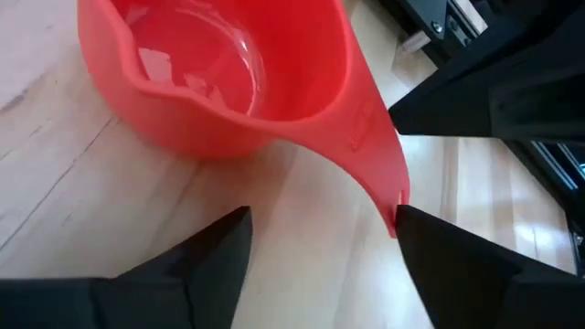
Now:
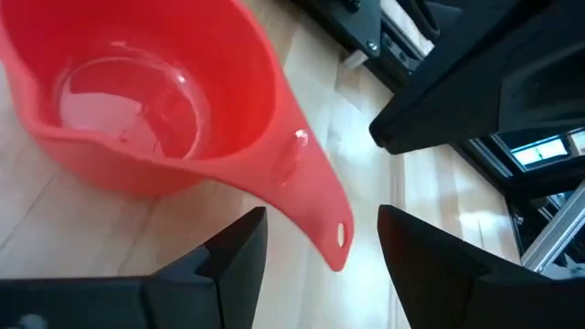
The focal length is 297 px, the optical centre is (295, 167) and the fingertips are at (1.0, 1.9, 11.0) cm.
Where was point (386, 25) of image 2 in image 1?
[451, 7]
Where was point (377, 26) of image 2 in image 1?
[442, 7]
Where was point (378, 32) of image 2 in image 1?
[443, 14]
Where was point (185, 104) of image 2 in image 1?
[239, 68]
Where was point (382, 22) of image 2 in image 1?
[448, 4]
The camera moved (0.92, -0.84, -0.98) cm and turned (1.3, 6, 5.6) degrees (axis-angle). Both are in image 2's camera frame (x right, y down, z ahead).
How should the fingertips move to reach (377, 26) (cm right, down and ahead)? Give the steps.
In image 1: (442, 7)
Lens distortion: small
With the camera's turn undone = (442, 7) rotated by (-1.3, -6, -5.6) degrees = (389, 11)
Disparity in y = 11 − 26 = -15 px
Pixels from centre = 11 − 167 = -156 px
Depth = (focal length × move down − pixels from centre × move ahead) ÷ disparity = (297 × (-0.84) − (-156) × (-0.98)) ÷ (-15) = (-249.48 − 152.88) ÷ (-15) = -402.36 ÷ (-15) = 26.8 cm
Right of the camera = (x − centre x) × depth ÷ focal length = (377 − 295) × 26.8 ÷ 297 = 7.4 cm
Down from the camera = (y − centre y) × depth ÷ focal length = (26 − 167) × 26.8 ÷ 297 = -12.7 cm
Offset = (right, down, depth) − fingertips = (7.4, -12.7, 26.8) − (1.0, 1.9, 11.0) = (6.4, -14.6, 15.8) cm
Would closing now pinch that exact spot? no
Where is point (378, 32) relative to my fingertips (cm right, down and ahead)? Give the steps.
In image 1: (443, 14)
Lens distortion: small
With the camera's turn undone = (443, 14) rotated by (-1.3, -6, -5.6) degrees = (390, 17)
Disparity in y = 17 − 32 = -15 px
Pixels from centre = 17 − 167 = -150 px
Depth = (focal length × move down − pixels from centre × move ahead) ÷ disparity = (297 × (-0.84) − (-150) × (-0.98)) ÷ (-15) = (-249.48 − 147) ÷ (-15) = -396.48 ÷ (-15) = 26.4 cm
Right of the camera ≈ 7.5 cm
Down from the camera ≈ -12.1 cm
Offset = (right, down, depth) − fingertips = (7.5, -12.1, 26.4) − (1.0, 1.9, 11.0) = (6.5, -14.0, 15.4) cm
Would closing now pinch that exact spot? no
